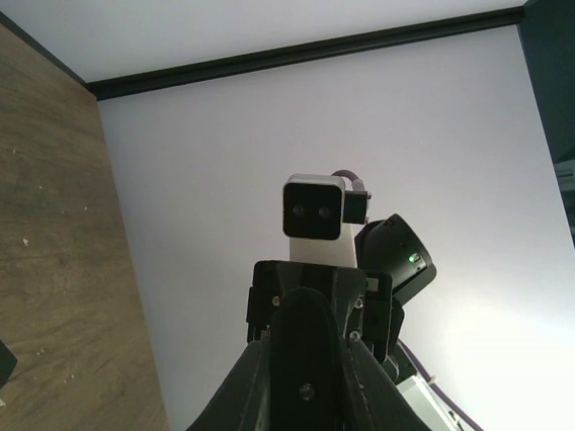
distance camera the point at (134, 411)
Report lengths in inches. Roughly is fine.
24 in
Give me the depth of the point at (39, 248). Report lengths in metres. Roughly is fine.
0.46 m
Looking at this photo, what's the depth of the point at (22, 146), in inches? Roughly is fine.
19 in
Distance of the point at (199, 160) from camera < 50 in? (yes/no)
Yes
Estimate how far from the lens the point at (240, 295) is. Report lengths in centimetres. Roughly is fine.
82 cm
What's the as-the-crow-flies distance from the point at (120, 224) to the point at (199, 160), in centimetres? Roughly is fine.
20 cm
